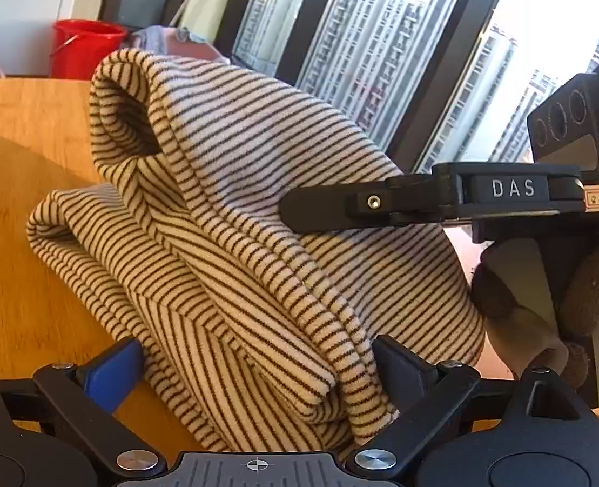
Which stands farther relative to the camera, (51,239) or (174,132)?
(51,239)

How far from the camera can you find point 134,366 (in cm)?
12.2

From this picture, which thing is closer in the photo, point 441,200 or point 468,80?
point 441,200

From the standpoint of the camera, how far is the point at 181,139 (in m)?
0.13

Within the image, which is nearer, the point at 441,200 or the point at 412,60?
the point at 441,200

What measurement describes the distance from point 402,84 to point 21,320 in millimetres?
1172

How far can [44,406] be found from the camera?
0.239 feet

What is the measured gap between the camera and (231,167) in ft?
0.48

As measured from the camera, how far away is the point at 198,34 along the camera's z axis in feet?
6.08

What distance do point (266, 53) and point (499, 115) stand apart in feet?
3.84

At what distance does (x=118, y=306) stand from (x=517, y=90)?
101.7 centimetres

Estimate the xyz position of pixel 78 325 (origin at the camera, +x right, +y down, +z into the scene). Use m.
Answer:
(-0.096, 0.036, 0.155)

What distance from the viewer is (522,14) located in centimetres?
78.4

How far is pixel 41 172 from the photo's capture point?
0.737 ft

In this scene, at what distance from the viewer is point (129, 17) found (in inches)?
64.89

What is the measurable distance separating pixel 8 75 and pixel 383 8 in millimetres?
1687

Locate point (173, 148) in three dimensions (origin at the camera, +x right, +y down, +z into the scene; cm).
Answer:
(-4.4, -3.4, 13.4)

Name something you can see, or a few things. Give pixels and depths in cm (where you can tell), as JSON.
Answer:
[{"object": "striped garment", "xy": [255, 234]}, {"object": "red bucket", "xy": [87, 48], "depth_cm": 135.0}]
